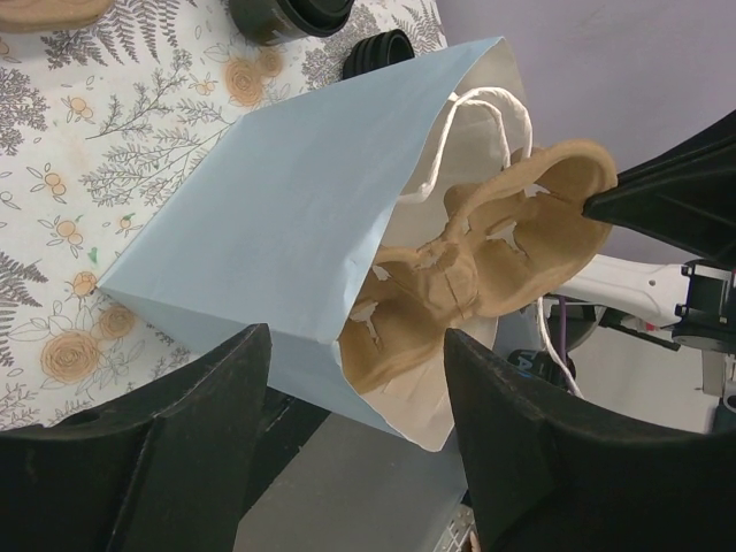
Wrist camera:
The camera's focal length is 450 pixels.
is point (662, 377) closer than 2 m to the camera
Yes
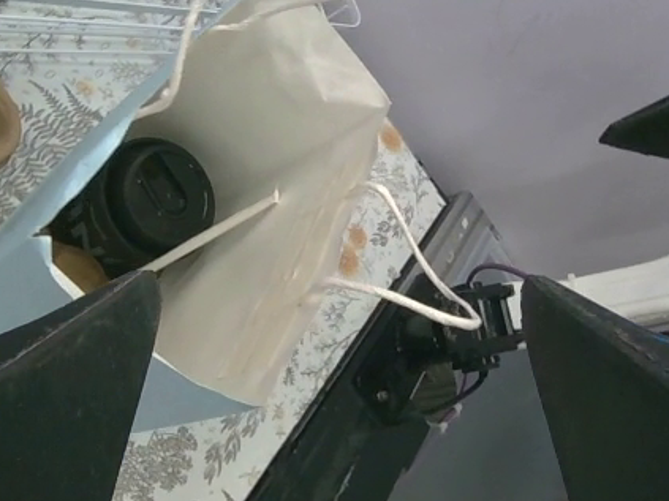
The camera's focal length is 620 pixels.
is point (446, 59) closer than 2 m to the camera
Yes
